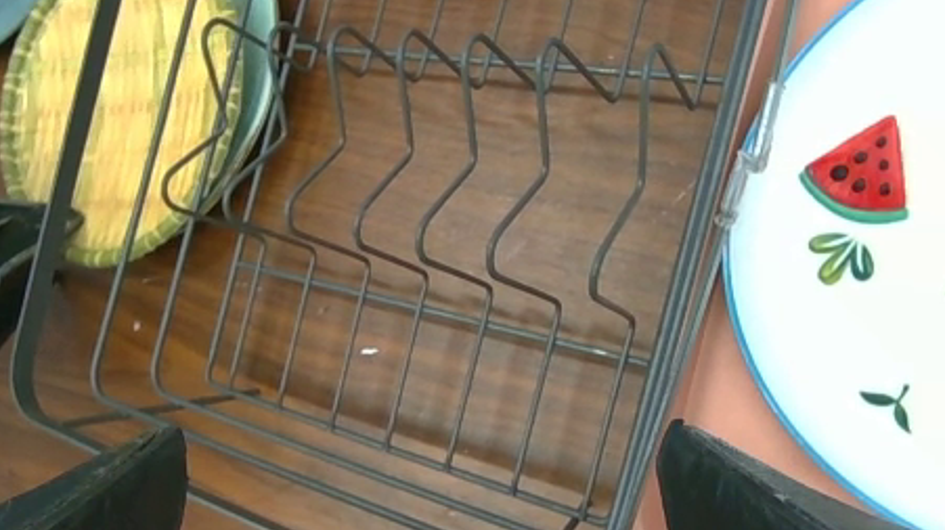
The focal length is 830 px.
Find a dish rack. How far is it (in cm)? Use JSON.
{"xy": [413, 348], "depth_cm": 37.7}
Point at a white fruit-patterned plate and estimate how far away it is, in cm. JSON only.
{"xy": [906, 239], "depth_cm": 26.9}
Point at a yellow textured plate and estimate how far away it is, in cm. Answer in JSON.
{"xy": [49, 51], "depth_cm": 47.1}
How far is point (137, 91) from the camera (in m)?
0.449
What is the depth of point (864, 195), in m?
0.276
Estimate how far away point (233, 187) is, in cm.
41.2
